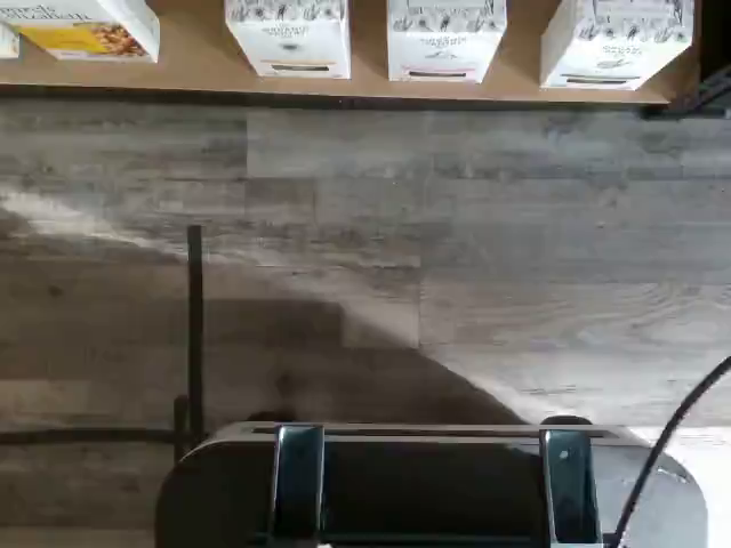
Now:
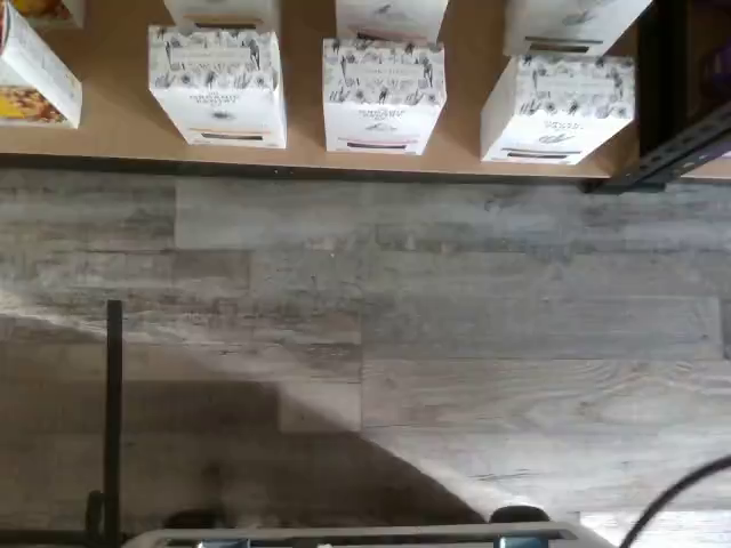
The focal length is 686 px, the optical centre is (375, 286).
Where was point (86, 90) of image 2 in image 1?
[163, 25]
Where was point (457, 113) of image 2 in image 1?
[517, 40]
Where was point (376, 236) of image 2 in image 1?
[435, 165]
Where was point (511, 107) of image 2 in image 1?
[570, 33]
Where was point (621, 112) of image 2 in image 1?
[681, 36]
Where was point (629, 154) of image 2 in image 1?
[689, 79]
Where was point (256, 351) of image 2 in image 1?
[322, 272]
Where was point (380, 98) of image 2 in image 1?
[442, 26]
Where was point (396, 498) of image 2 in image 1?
[452, 409]
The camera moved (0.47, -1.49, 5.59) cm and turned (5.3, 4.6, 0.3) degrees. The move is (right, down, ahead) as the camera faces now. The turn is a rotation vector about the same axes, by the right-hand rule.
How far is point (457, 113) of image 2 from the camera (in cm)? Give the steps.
Same point in image 1: (517, 40)
Lens distortion: small
With the camera's turn undone = (517, 40) rotated by (-5.3, -4.6, -0.3) degrees = (456, 112)
Parallax in x = 456 - 457 = -1 px, too small to triangulate
Depth ≈ 86.9 cm
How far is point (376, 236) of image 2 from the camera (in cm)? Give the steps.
Same point in image 1: (435, 165)
Lens distortion: small
With the camera's turn undone = (435, 165) rotated by (-5.3, -4.6, -0.3) degrees = (379, 230)
Parallax in y = 230 - 236 = -6 px, too small to triangulate
Depth ≈ 92.0 cm
